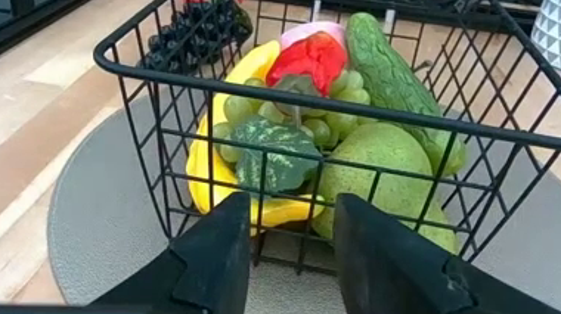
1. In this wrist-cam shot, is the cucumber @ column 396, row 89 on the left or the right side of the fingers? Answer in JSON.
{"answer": "right"}
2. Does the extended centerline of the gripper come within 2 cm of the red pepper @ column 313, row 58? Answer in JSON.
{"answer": false}
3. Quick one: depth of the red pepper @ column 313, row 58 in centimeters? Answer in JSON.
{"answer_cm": 31.6}
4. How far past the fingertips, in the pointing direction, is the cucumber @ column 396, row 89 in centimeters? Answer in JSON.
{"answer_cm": 21.5}
